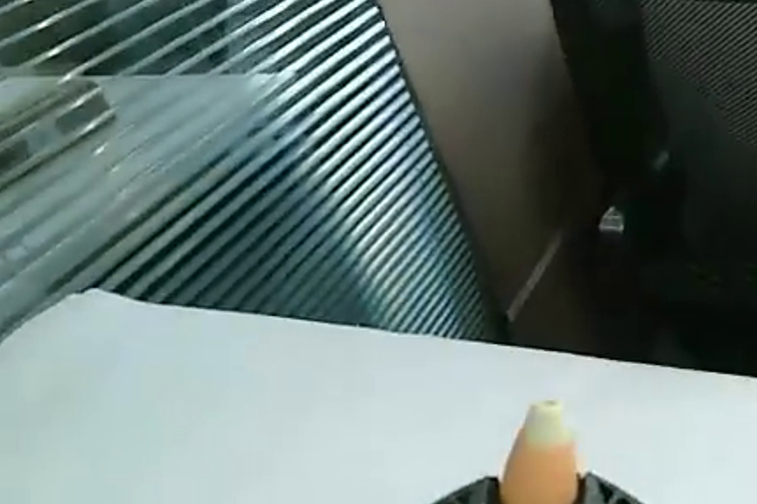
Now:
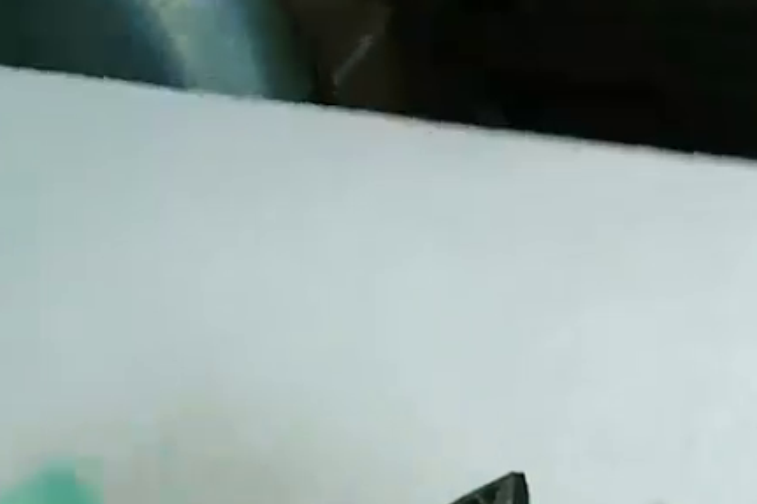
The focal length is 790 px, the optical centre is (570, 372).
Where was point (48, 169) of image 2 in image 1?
[290, 414]
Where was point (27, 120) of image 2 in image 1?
[276, 372]
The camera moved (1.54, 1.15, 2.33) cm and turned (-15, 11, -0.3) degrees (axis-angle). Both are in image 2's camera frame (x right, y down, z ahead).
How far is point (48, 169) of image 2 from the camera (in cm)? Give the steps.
In image 1: (290, 414)
Lens distortion: small
Corrected for the turn = (290, 414) rotated by (15, -11, 0.3) degrees = (95, 196)
Shift in x = 95 - 48 = 47 px
Pixels from centre = 95 - 570 = -475 px
Depth = (focal length × move right - pixels from centre × move ahead) / shift = (790 × 1.54 - (-475) × 2.33) / 47 = (1216.6 - (-1106.75)) / 47 = 2323.35 / 47 = 49.4 cm
